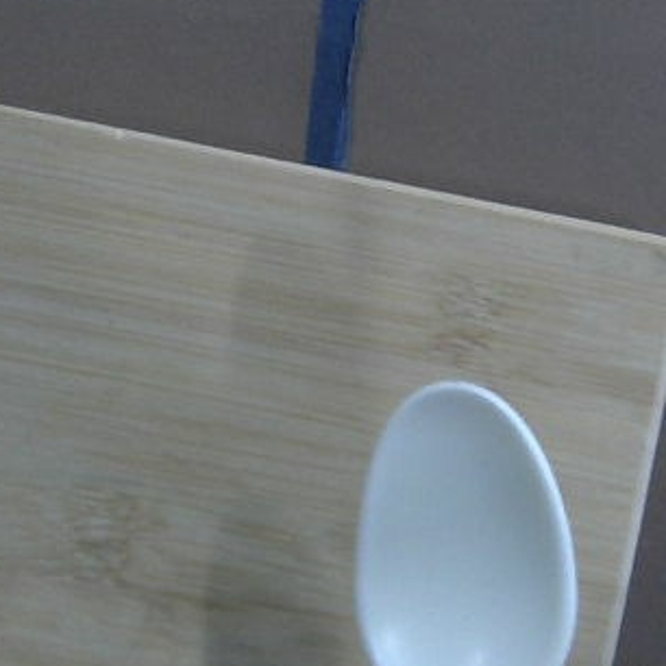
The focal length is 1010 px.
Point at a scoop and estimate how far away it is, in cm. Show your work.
Pixel: (466, 564)
Edges: (358, 609), (575, 609)
Size in the image = 575 - 358 = 217 px
Actual size ≈ 3.4 cm
Depth = focal length * actual size / size in the image = 1010 * 3.4 / 217 = 15.8 cm
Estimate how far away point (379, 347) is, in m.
0.20
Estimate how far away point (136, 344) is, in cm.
20.4
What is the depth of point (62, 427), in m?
0.20
